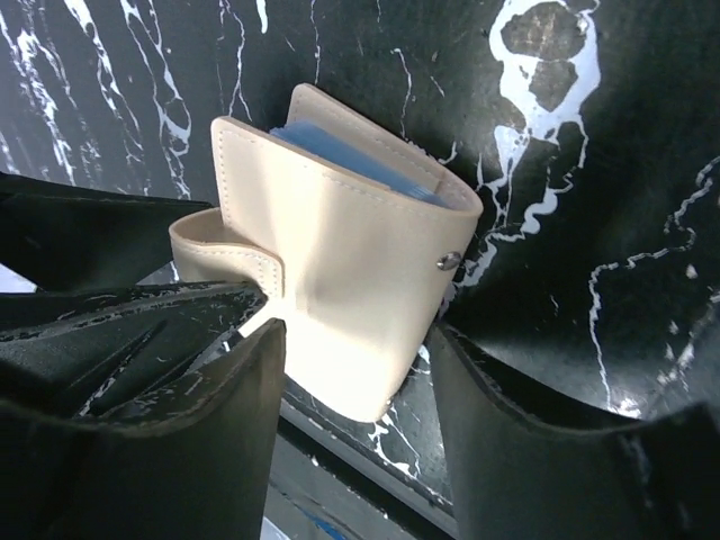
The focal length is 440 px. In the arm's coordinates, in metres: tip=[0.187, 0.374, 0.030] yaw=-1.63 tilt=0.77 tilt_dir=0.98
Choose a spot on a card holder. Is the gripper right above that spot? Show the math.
Card holder: at (353, 259)
Going straight down, the gripper lands at: (359, 332)
Error right in the picture ≈ 0.003 m
Error up in the picture ≈ 0.031 m
Picture right, in the arm's axes = (cos(yaw), sin(yaw)) = (cos(-1.63), sin(-1.63)) = (-0.059, -0.998)
Picture up, in the arm's axes = (-sin(yaw), cos(yaw)) = (0.998, -0.059)
Move = error right × picture right + error up × picture up = 0.003 × (-0.059, -0.998) + 0.031 × (0.998, -0.059) = (0.031, -0.005) m
New position = tip + move = (0.187, 0.374) + (0.031, -0.005) = (0.218, 0.369) m
Length of the move = √(0.031² + (-0.005)²) = 0.031 m
Lined up (within 0.02 m)? 0.031 ≥ 0.02, so no
